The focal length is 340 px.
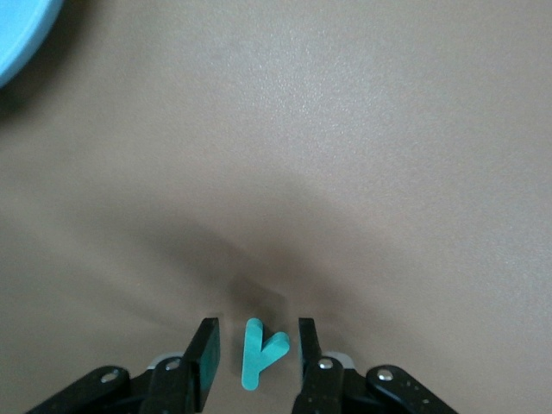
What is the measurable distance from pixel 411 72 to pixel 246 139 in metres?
0.082

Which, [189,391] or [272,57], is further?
[272,57]

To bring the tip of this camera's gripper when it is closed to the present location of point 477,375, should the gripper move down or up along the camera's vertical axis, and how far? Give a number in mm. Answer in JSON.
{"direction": "down", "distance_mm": 23}

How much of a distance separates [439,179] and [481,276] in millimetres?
53

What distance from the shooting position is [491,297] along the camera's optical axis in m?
0.165

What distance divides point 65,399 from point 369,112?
15.5 centimetres

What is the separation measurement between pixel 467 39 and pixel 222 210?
0.136 metres

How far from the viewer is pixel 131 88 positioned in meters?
0.152

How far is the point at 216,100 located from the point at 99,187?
69 millimetres

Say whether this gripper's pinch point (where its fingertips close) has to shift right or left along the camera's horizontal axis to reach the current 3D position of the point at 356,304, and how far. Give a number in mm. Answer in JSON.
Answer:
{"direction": "right", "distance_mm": 49}

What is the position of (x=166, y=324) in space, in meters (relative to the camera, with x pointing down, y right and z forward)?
(0.057, -0.056, 0.167)

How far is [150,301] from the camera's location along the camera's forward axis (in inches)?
6.52

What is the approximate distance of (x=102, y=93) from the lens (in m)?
0.152

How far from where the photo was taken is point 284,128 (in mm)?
155

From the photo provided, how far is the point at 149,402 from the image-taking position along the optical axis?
0.090m

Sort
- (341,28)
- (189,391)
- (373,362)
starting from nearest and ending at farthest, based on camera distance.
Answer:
1. (189,391)
2. (341,28)
3. (373,362)

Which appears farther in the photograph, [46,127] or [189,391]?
[46,127]

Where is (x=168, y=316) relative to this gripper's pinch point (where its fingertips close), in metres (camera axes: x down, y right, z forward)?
(-0.009, -0.045, 0.003)

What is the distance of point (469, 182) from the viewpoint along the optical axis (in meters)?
0.158

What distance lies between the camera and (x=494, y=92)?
152 mm

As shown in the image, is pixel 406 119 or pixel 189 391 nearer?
pixel 189 391

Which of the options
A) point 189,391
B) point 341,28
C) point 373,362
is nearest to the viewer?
point 189,391

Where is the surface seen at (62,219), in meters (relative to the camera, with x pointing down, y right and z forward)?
(0.004, -0.104, 0.160)

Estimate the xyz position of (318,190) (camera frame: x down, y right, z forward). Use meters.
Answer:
(-0.010, 0.019, 0.158)

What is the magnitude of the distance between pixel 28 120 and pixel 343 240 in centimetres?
15.8

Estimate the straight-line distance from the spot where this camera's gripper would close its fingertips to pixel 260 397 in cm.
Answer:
3.6

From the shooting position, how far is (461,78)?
15.1 cm
